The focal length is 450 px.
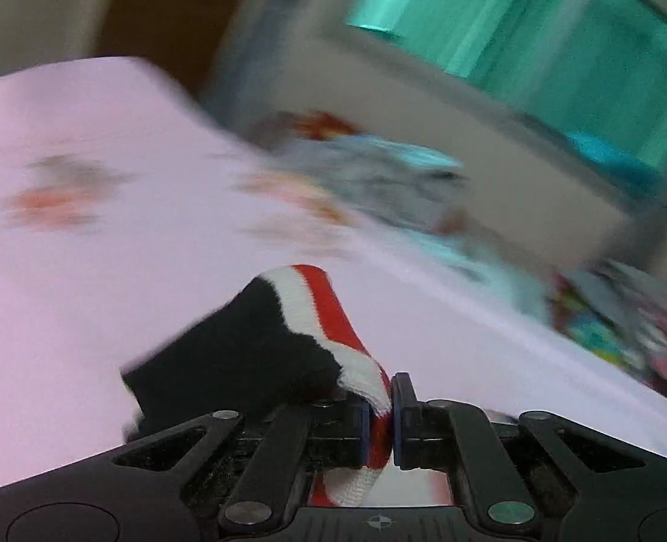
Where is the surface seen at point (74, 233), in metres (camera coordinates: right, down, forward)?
(-0.195, -0.028, 0.295)

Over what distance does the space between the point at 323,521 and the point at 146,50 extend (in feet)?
7.321

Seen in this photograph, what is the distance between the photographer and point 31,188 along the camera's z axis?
0.992 ft

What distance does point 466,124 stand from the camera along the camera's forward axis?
1.725 meters

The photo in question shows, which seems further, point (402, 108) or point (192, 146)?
point (402, 108)

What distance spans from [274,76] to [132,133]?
151.2cm

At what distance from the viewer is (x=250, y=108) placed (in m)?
1.796

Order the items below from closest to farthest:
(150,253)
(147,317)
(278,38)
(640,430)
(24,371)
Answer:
1. (24,371)
2. (147,317)
3. (150,253)
4. (640,430)
5. (278,38)

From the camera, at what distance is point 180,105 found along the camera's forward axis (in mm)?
546

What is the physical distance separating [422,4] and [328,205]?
62.81 inches

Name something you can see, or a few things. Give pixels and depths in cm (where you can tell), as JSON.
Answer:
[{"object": "bed", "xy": [21, 281], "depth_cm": 23.6}, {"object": "striped sleeve", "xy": [333, 335]}]

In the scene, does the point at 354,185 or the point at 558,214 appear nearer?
the point at 354,185

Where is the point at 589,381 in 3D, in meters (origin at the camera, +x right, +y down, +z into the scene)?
(0.309, 0.136, 0.470)

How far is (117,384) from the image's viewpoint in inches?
8.82

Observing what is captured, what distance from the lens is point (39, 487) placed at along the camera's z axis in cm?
6.0

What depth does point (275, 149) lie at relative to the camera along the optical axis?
1.317 meters

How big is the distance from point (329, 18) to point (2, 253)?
1769 millimetres

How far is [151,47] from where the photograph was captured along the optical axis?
179.0 centimetres
